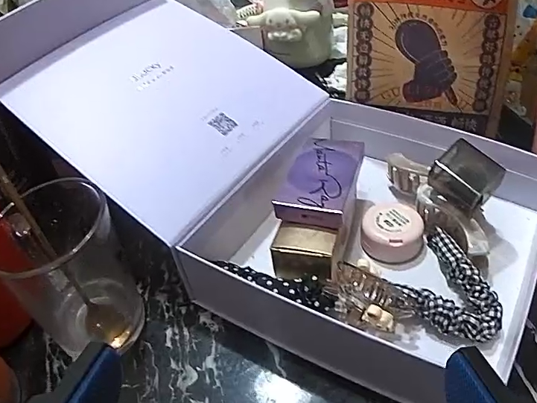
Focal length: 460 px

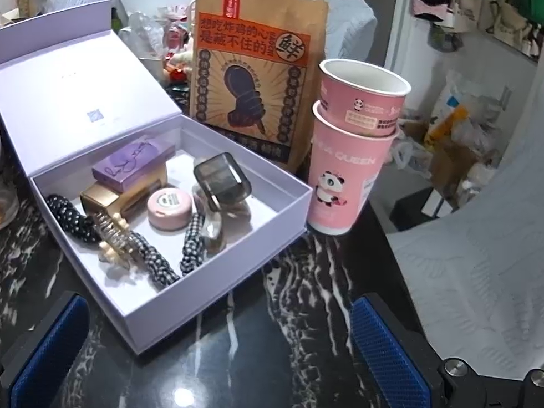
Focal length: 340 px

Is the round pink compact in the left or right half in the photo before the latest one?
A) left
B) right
B)
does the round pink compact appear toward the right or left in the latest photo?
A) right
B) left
B)
